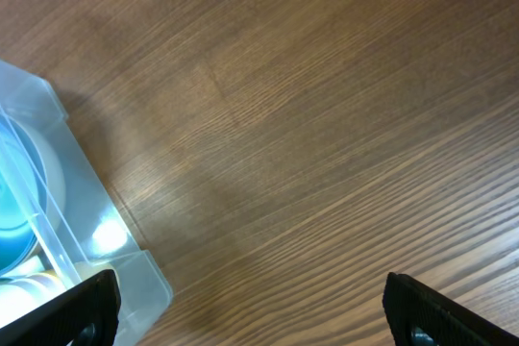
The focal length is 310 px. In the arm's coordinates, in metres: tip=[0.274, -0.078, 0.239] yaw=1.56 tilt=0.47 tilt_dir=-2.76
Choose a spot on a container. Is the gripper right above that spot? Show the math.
Container: at (7, 97)
Going straight down, the gripper lands at: (303, 204)
Gap right in the image ≈ -0.302 m
Gap up in the image ≈ 0.112 m
Image right, in the arm's axes = (cos(yaw), sin(yaw)) = (cos(1.56), sin(1.56)) = (0.011, 1.000)
Image up, in the arm's axes = (-sin(yaw), cos(yaw)) = (-1.000, 0.011)
Move = gap right × image right + gap up × image up = -0.302 × (0.011, 1.000) + 0.112 × (-1.000, 0.011) = (-0.115, -0.301) m
Goal = tip + move = (0.274, -0.078) + (-0.115, -0.301) = (0.159, -0.379) m
Distance to move = √((-0.115)² + (-0.301)²) = 0.322 m
Lined up (within 0.02 m)? 0.322 ≥ 0.02, so no
